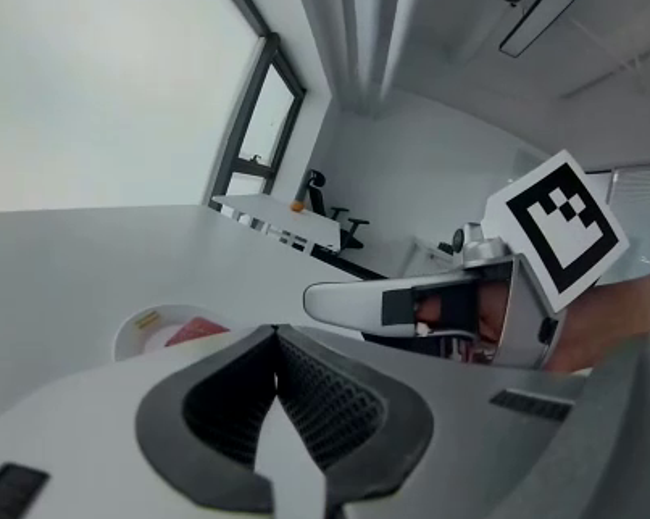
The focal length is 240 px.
(1) How far is point (x=233, y=99) from me, looking through this camera?
Solution: 1.17 meters
(2) How far is point (x=260, y=181) from me, looking through this camera?
Solution: 2.11 meters
(3) How far is point (x=233, y=47) from me, looking through this camera?
Solution: 0.93 meters
(4) How far is point (x=291, y=120) from me, looking through this camera?
Solution: 2.04 meters
(5) How far is point (x=431, y=215) from me, looking through this camera?
Solution: 3.15 meters
